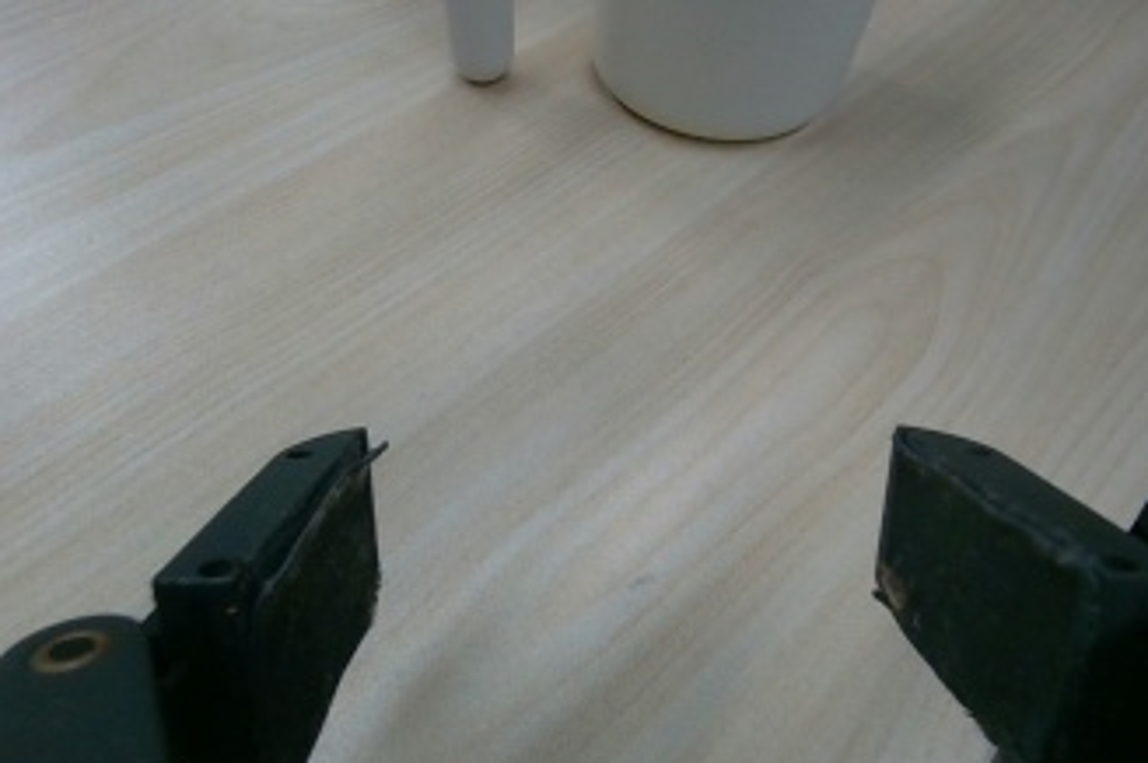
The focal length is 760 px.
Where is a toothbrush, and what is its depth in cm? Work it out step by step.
Location: (477, 43)
Opposite edges: (453, 42), (512, 42)
Apparent span = 512 - 453 = 59 px
Real span ≈ 1.6 cm
Depth = focal length * real span / apparent span = 760 * 1.6 / 59 = 20.6 cm
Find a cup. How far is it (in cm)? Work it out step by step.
Location: (729, 68)
Opposite edges: (596, 70), (845, 70)
Apparent span = 845 - 596 = 249 px
Real span ≈ 6.5 cm
Depth = focal length * real span / apparent span = 760 * 6.5 / 249 = 19.8 cm
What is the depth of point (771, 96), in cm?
18.9
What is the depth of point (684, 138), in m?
0.204
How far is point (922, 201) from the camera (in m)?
0.195
